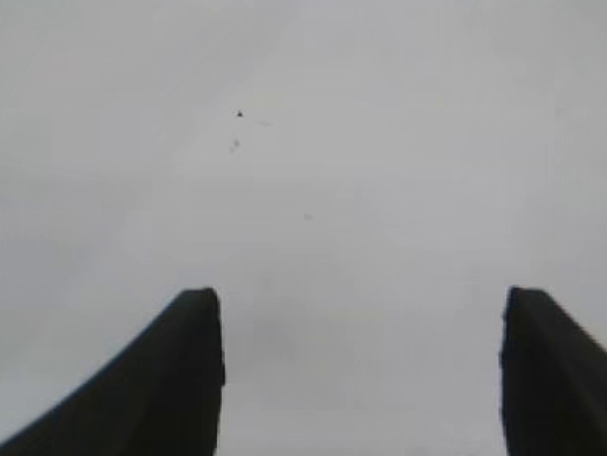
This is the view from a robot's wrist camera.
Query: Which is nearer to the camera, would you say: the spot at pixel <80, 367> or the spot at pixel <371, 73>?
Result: The spot at pixel <80, 367>
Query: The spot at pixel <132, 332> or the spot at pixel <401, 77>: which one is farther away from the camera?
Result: The spot at pixel <401, 77>
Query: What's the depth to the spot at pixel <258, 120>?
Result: Approx. 43.0 centimeters
